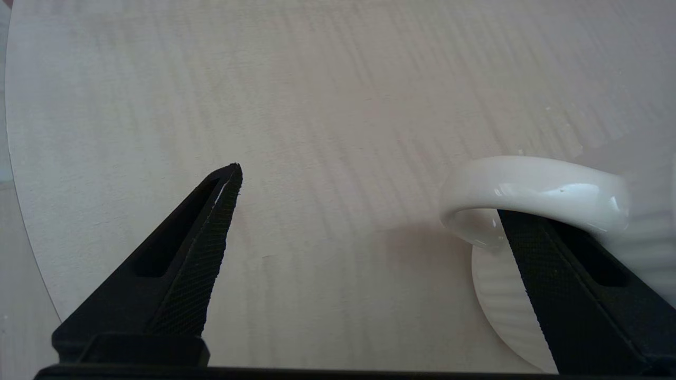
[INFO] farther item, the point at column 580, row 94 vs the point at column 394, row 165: The point at column 580, row 94
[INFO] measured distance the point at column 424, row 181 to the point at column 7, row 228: 179 millimeters
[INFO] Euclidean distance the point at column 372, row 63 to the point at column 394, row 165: 59 millimeters
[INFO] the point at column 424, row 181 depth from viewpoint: 173 millimeters
